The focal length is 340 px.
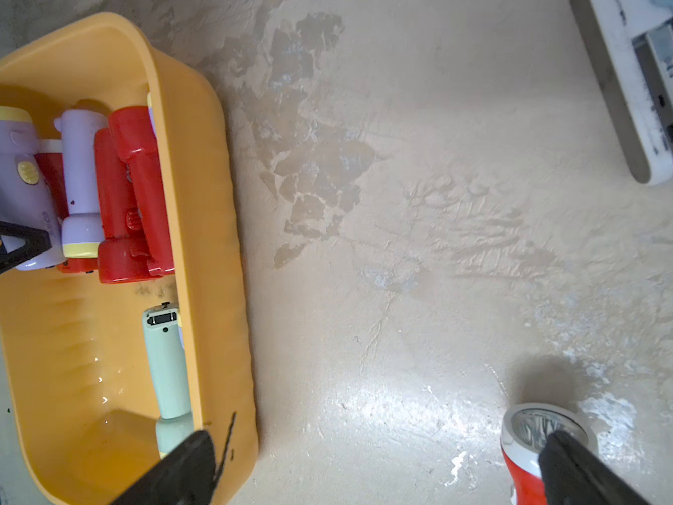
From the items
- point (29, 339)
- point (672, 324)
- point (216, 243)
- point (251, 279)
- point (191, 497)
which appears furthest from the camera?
point (29, 339)

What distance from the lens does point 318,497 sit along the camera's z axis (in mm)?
286

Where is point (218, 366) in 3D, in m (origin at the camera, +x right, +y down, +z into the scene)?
(-0.083, 0.077, 0.256)

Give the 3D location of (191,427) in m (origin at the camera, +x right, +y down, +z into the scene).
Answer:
(-0.117, 0.135, 0.295)

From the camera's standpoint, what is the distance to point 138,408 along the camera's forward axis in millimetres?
391

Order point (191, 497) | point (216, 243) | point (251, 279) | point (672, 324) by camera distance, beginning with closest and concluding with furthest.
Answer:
point (191, 497) < point (672, 324) < point (216, 243) < point (251, 279)

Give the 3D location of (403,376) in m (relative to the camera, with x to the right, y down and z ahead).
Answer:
(0.049, 0.084, 0.238)

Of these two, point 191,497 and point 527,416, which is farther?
point 527,416

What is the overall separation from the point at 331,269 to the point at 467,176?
11.5cm

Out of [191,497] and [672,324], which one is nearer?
[191,497]

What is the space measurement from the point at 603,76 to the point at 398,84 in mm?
114

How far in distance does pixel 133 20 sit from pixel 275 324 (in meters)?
0.28

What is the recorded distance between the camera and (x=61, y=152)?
1.133 ft

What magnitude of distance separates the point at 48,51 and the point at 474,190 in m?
0.31

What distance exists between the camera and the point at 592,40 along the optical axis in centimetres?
15.6

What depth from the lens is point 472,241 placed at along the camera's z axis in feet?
0.68

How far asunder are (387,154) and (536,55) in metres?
0.10

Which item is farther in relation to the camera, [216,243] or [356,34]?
[216,243]

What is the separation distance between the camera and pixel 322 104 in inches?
9.78

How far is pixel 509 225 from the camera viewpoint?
19.4 cm

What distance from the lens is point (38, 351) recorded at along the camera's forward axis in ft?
1.21

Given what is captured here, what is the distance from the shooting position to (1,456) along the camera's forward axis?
575 mm

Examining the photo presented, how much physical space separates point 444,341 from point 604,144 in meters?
0.14
